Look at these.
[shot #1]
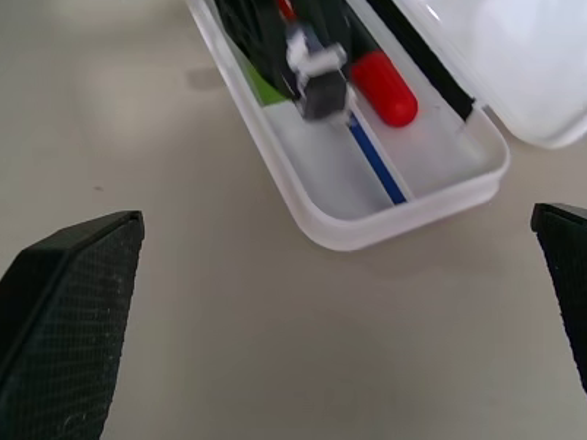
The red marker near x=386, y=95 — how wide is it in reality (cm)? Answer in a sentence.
A gripper closing on the red marker near x=386, y=95 needs an opening of about 1.8cm.
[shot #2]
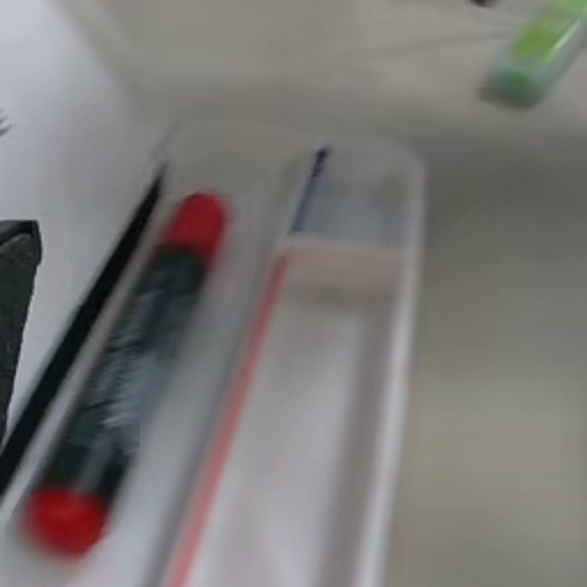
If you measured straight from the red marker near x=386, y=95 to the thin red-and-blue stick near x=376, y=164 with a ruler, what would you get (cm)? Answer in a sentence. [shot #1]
distance from the red marker near x=386, y=95 to the thin red-and-blue stick near x=376, y=164 is roughly 3.4cm
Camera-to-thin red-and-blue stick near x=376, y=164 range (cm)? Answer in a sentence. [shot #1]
In camera coordinates, the thin red-and-blue stick near x=376, y=164 has a depth of 23.0cm.
